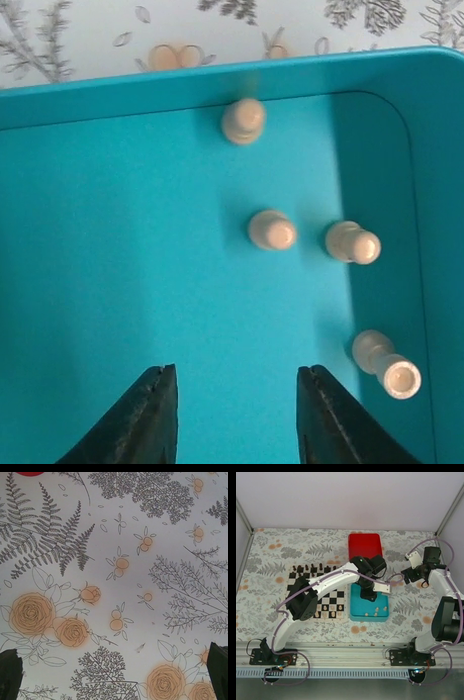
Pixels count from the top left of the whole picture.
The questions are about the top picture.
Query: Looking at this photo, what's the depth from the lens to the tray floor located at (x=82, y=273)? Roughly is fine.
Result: 17 centimetres
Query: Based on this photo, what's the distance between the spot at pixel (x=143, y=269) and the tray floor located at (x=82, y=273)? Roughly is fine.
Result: 2 centimetres
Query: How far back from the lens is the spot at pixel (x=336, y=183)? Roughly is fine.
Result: 17 centimetres
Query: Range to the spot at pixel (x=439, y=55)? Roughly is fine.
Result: 12 centimetres
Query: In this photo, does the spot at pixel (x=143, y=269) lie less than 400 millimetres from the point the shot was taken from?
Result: Yes
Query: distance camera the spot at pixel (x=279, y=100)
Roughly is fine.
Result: 17 centimetres
